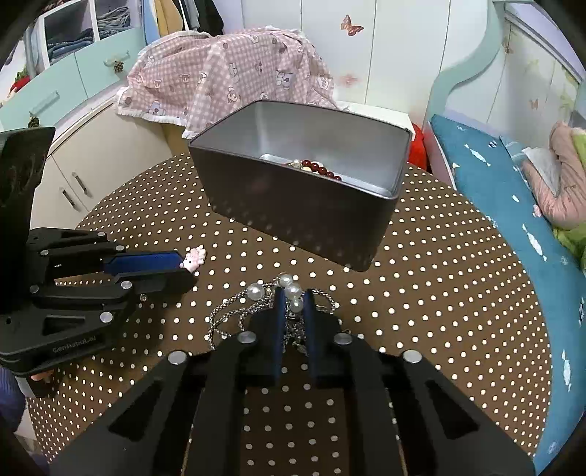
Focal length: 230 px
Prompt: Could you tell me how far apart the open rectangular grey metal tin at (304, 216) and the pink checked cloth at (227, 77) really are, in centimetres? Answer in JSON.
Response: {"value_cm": 65}

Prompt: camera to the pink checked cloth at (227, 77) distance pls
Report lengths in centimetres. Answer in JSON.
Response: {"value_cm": 53}

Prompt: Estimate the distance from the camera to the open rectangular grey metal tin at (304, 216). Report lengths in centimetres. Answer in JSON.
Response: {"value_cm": 13}

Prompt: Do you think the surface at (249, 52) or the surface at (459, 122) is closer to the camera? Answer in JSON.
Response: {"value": "surface at (249, 52)"}

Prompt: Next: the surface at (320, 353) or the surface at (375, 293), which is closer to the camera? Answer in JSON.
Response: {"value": "surface at (320, 353)"}

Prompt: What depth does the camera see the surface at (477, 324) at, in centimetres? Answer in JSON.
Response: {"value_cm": 12}

